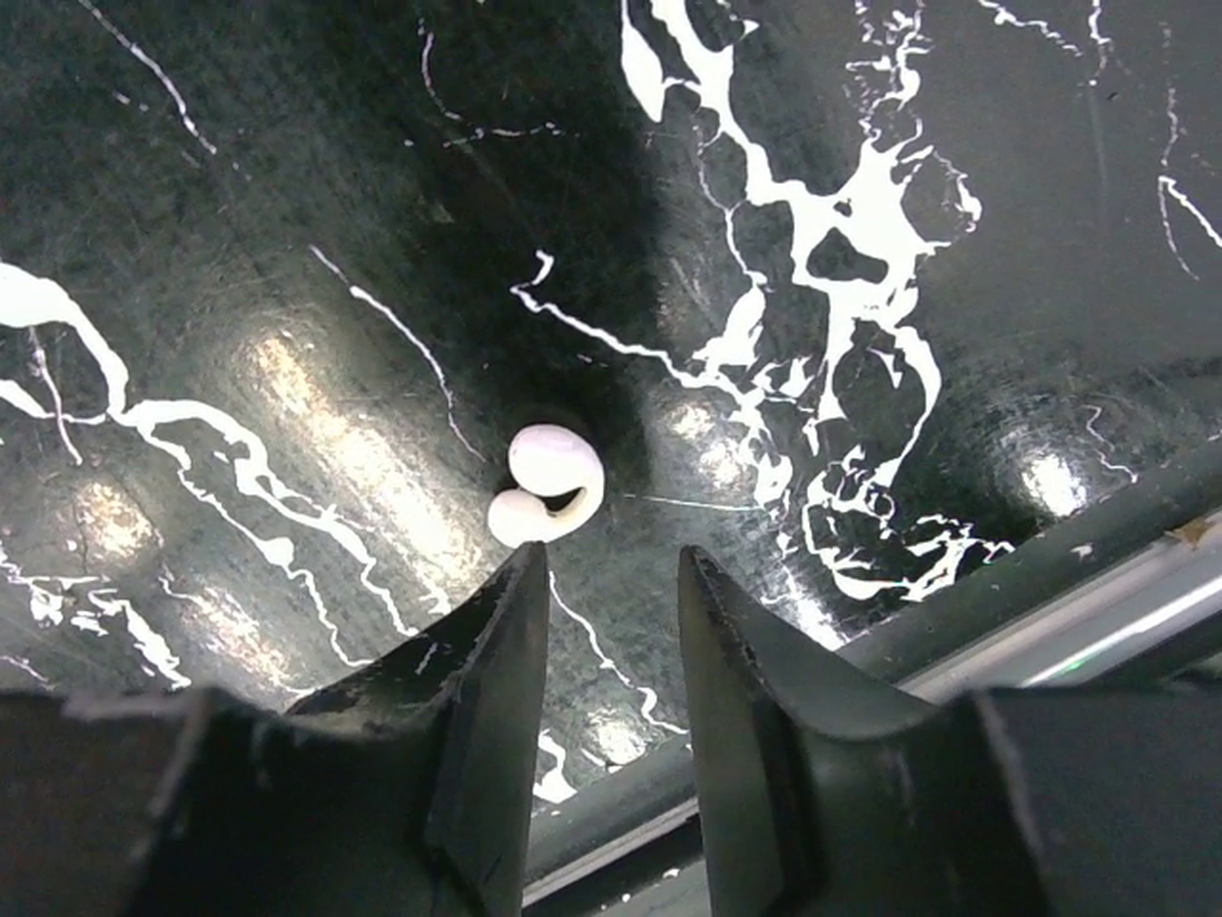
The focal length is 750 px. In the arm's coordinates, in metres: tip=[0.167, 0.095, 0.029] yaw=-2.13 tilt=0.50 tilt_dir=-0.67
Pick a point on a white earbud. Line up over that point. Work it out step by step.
White earbud: pixel (554, 463)
Going straight down, the gripper lands at: (604, 511)
Gap right in the image ≈ -0.010 m
Gap up in the image ≈ 0.014 m
Image right, in the arm's axes = (cos(yaw), sin(yaw)) = (cos(-2.13), sin(-2.13)) = (-0.531, -0.848)
Image up, in the arm's axes = (-sin(yaw), cos(yaw)) = (0.848, -0.531)
Move = gap right · image right + gap up · image up = -0.010 · (-0.531, -0.848) + 0.014 · (0.848, -0.531) = (0.017, 0.001) m
Target = tip + move = (0.167, 0.095) + (0.017, 0.001) = (0.184, 0.096) m
Distance to move = √(0.017² + 0.001²) = 0.017 m
Lined up to begin with (within 0.02 m)? 0.017 < 0.02, so yes
